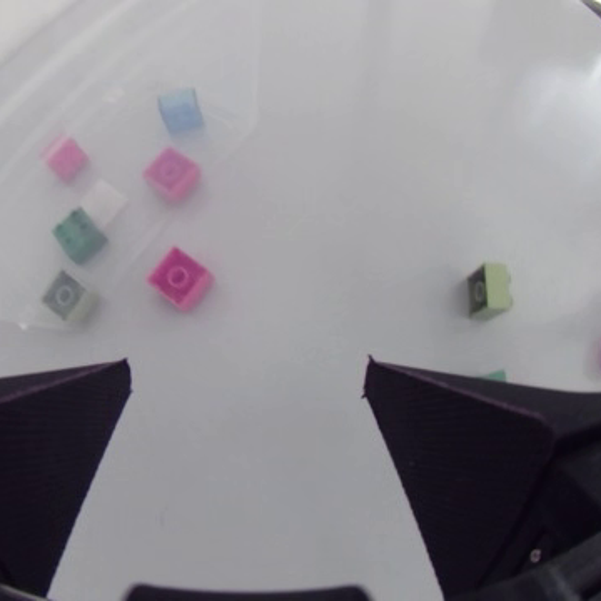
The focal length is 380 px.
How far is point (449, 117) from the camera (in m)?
0.290
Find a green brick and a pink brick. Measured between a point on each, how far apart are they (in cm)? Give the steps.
Green brick: pixel (79, 234), depth: about 26.7 cm
Pink brick: pixel (179, 277), depth: about 25.1 cm
Difference in the image plane: about 8.8 cm
Depth difference = 26.7 - 25.1 = 1.6 cm
Straight-line distance = sqrt(difference in the image plane^2 + depth difference^2) = sqrt(8.8^2 + 1.6^2) = 8.9 cm
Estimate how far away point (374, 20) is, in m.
0.346
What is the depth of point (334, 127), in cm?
29.7
